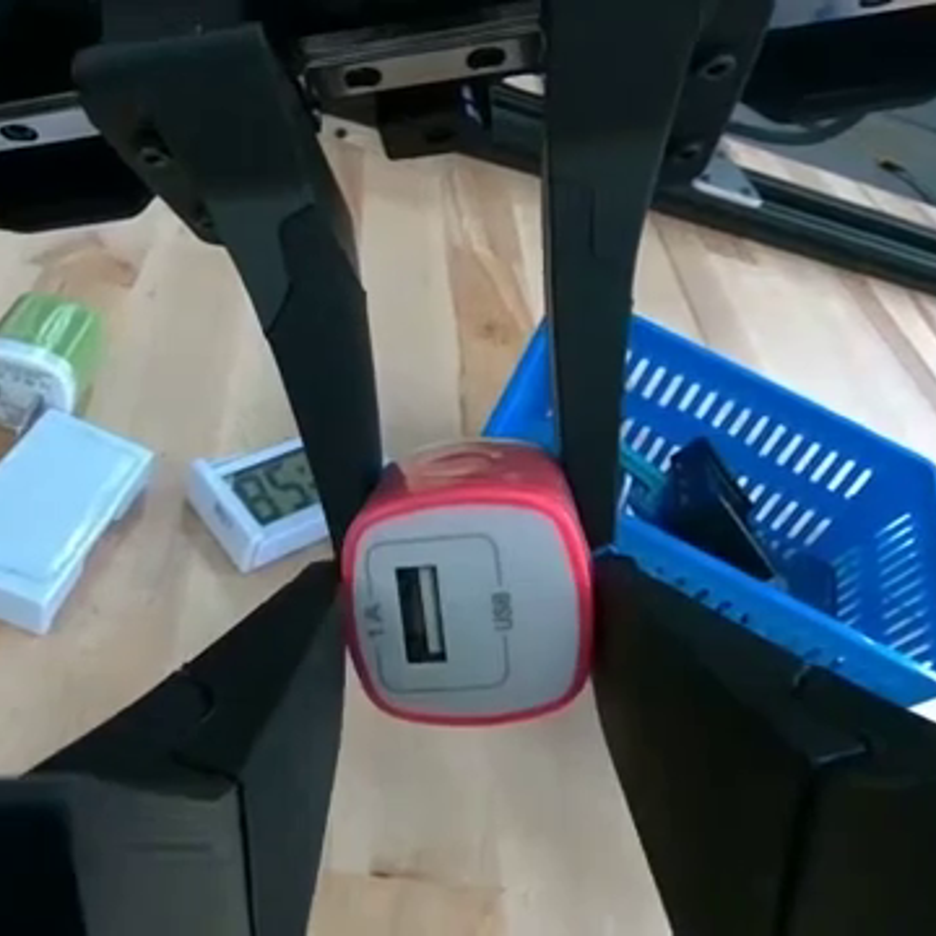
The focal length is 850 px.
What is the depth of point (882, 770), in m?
0.057
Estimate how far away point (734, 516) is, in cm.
27.7
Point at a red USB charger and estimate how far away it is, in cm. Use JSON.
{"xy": [464, 617], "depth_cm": 9.8}
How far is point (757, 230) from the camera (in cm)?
54.8
